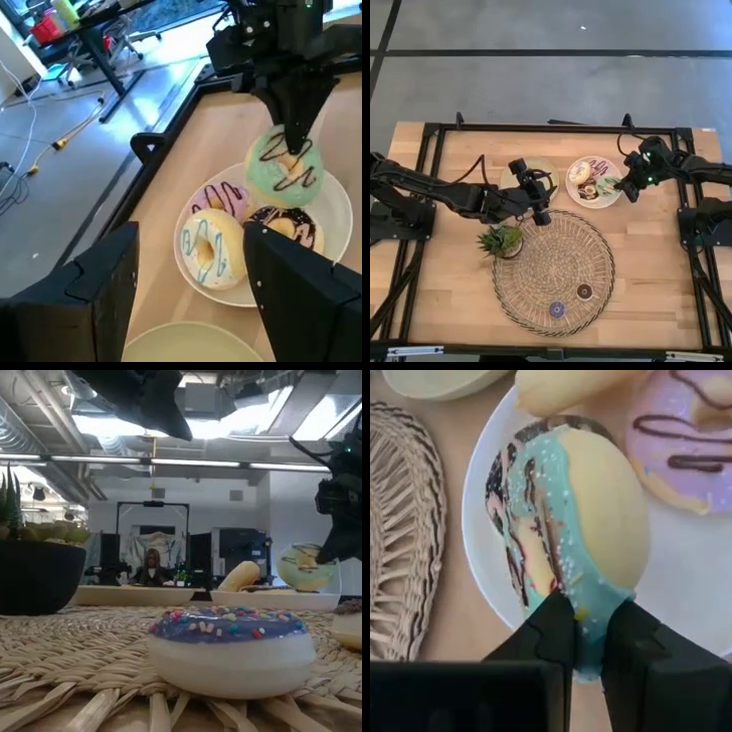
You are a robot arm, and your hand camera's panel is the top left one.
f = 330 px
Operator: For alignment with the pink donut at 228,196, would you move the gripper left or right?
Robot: right
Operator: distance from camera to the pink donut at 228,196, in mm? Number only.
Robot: 390
